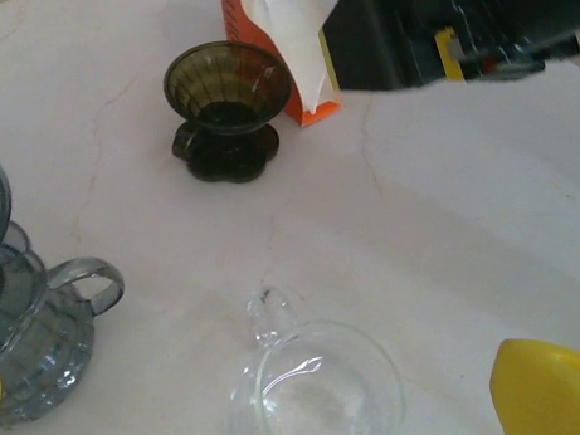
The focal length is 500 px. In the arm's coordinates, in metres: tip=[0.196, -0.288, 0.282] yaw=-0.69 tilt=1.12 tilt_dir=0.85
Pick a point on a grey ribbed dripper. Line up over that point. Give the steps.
Grey ribbed dripper: at (22, 322)
Spot straight below the gripper: below the picture
Offset right in the picture ≈ -0.114 m
Offset up in the picture ≈ 0.078 m
Picture right, in the arm's axes = (cos(yaw), sin(yaw)) = (cos(-0.69), sin(-0.69)) = (0.771, -0.637)
Picture up, in the arm's axes = (-sin(yaw), cos(yaw)) = (0.637, 0.771)
Move = offset right * picture right + offset up * picture up = -0.114 * (0.771, -0.637) + 0.078 * (0.637, 0.771) = (-0.038, 0.133) m
New position = tip + move = (0.196, -0.288) + (-0.038, 0.133) = (0.158, -0.155) m
Length of the move = sqrt((-0.038)^2 + 0.133^2) = 0.138 m
Lined up to begin with (within 0.02 m)? 0.138 >= 0.02, so no
